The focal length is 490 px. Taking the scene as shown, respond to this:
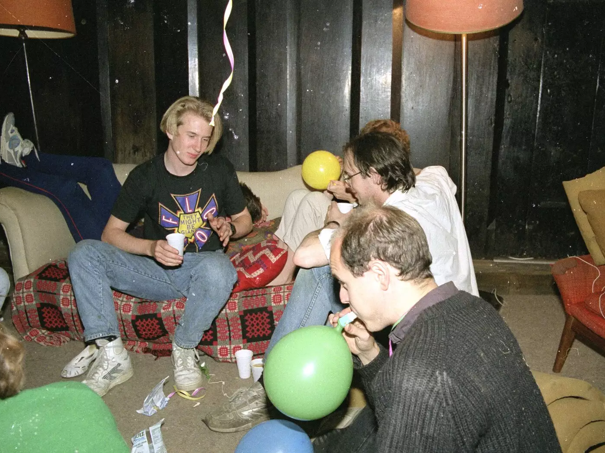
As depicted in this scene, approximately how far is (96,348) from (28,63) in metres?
2.97

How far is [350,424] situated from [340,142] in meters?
2.99

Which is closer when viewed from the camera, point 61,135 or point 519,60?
point 519,60

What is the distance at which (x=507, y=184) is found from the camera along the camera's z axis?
13.3 feet

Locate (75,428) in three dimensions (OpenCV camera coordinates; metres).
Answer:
(-0.38, 0.34, 0.82)

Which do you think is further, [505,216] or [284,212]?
[505,216]

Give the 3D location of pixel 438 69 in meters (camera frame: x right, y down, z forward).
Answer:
(1.13, -1.31, 4.05)

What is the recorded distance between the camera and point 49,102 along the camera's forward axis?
4.45 m

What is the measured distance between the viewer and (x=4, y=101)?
4404mm

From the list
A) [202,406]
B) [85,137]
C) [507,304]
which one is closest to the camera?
[202,406]

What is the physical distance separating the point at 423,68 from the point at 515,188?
4.16 ft

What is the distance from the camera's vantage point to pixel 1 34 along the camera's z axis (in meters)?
3.80

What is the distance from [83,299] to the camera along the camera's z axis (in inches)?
99.6

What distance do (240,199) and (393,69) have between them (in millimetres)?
1936

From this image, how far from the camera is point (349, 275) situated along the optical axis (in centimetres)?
125

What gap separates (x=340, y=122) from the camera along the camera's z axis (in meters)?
4.27

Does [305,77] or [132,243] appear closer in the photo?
[132,243]

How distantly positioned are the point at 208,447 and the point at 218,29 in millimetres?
3359

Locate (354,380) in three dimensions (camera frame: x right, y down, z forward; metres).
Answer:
(0.25, 0.74, 2.36)

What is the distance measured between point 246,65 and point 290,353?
3.40 m

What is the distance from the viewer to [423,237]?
1225mm

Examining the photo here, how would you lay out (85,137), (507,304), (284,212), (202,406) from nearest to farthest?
(202,406), (284,212), (507,304), (85,137)

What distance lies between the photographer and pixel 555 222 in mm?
4087
